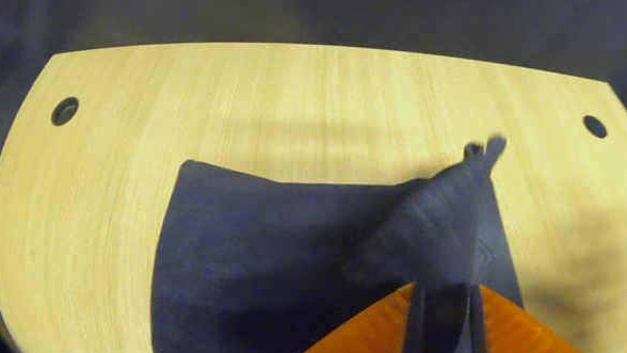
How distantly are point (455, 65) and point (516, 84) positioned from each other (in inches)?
4.36

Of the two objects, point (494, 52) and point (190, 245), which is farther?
point (494, 52)

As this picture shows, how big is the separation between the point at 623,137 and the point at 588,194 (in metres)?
0.226

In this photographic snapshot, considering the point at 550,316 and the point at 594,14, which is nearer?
the point at 550,316

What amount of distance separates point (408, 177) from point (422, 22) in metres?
0.241

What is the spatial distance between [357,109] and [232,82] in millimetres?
174

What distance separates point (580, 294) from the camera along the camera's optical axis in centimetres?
27.1

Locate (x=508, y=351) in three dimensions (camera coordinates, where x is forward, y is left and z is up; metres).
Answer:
(0.081, -0.053, -0.064)

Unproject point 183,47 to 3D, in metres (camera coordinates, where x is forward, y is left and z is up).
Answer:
(0.468, 0.217, 0.205)

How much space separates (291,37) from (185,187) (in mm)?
274

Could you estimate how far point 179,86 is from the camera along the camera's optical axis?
430 mm

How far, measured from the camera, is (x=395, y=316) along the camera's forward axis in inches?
4.59

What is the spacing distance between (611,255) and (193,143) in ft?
1.777

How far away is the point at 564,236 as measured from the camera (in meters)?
0.316

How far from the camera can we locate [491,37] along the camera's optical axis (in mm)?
413

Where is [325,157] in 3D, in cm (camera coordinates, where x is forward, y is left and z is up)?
(37.4, -1.3, 2.3)

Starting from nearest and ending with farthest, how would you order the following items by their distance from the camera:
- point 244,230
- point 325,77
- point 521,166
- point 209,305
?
point 209,305, point 244,230, point 521,166, point 325,77

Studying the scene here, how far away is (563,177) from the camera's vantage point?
36.8cm

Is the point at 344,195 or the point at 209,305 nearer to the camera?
the point at 209,305

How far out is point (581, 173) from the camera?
1.228 ft

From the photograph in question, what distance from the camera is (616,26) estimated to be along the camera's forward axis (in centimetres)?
33.0

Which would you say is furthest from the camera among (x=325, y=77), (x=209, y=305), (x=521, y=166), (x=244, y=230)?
(x=325, y=77)

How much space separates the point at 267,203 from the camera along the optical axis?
325 mm
